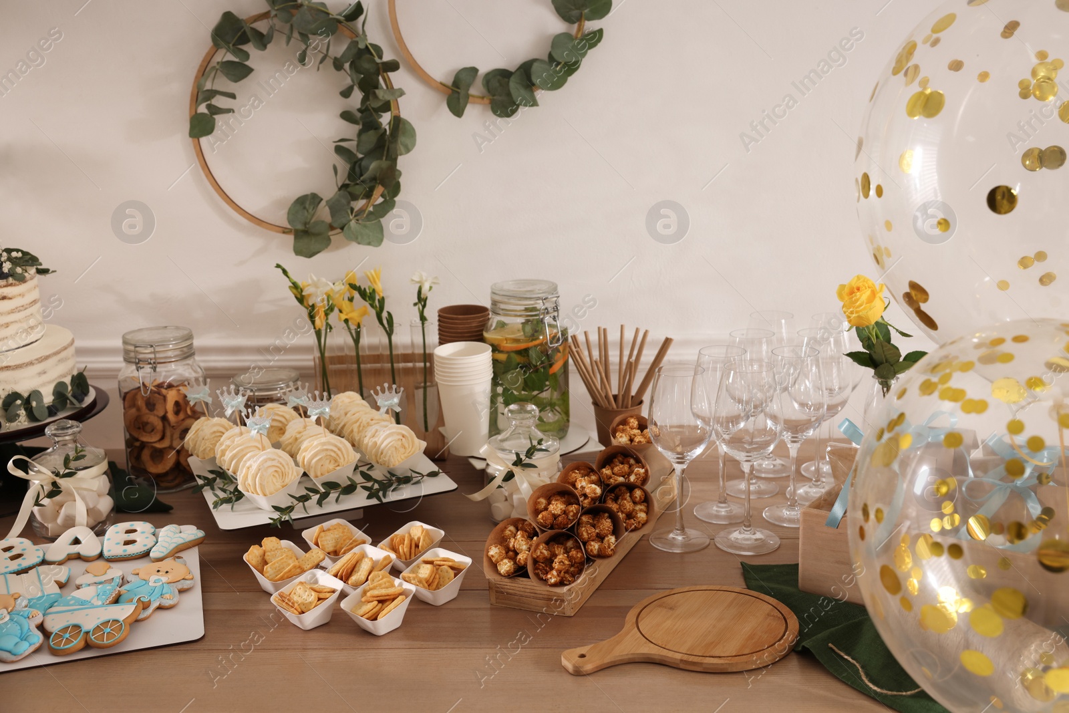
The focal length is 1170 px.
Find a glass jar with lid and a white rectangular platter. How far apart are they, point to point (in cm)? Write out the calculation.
Glass jar with lid: at (160, 404), depth: about 149.3 cm
White rectangular platter: at (342, 504), depth: about 137.4 cm
Difference in the image plane: about 27.6 cm
Depth difference = 149.3 - 137.4 = 11.9 cm
Straight-line distance = sqrt(difference in the image plane^2 + depth difference^2) = sqrt(27.6^2 + 11.9^2) = 30.1 cm
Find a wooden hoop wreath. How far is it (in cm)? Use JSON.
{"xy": [208, 170], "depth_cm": 172.4}
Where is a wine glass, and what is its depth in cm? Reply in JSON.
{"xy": [745, 440], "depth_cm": 126.0}
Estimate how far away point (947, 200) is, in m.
1.049
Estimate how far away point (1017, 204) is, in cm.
101.8
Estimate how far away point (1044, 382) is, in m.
0.842
